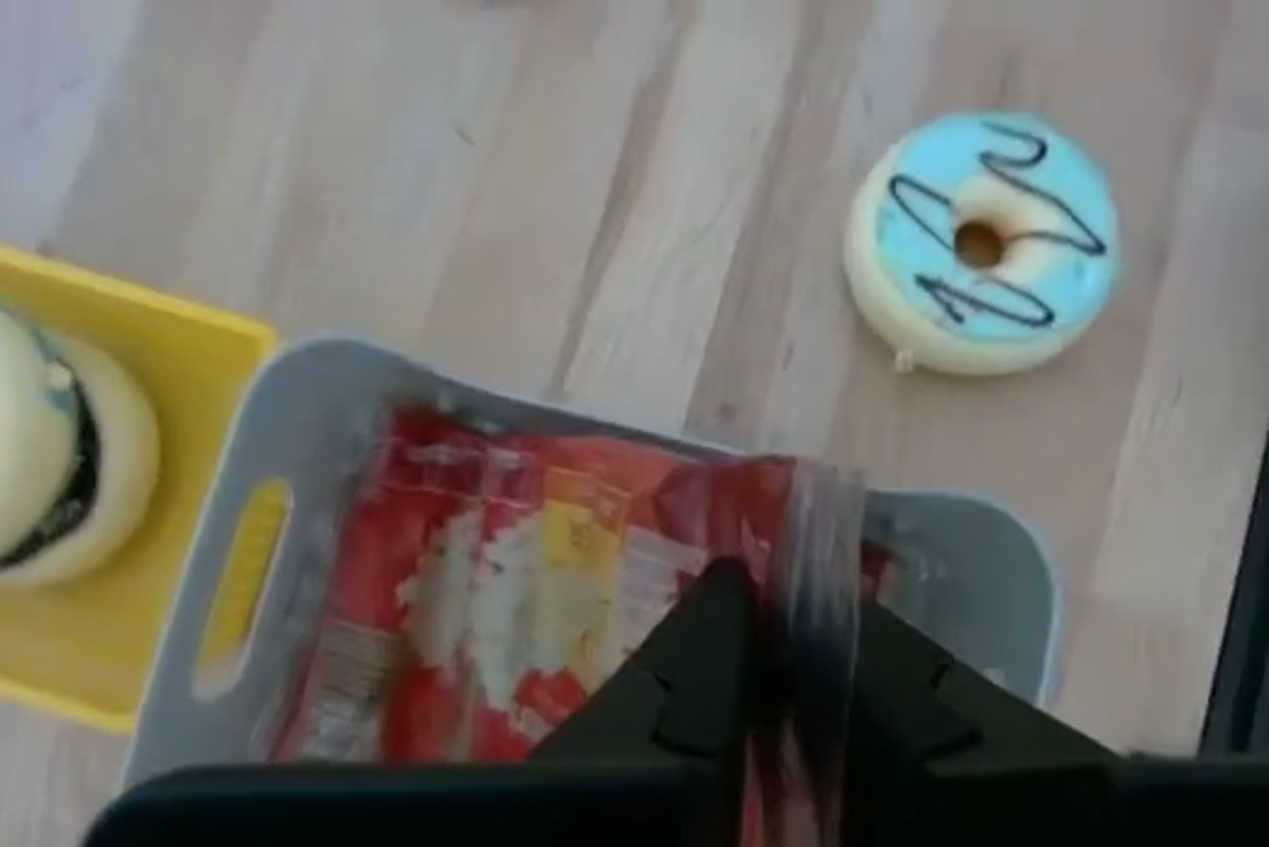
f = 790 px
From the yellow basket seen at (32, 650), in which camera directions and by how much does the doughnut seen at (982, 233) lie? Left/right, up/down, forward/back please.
Right: 28.3 centimetres, then up: 12.5 centimetres, then forward: 0.9 centimetres.
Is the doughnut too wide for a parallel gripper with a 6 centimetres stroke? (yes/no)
Yes.
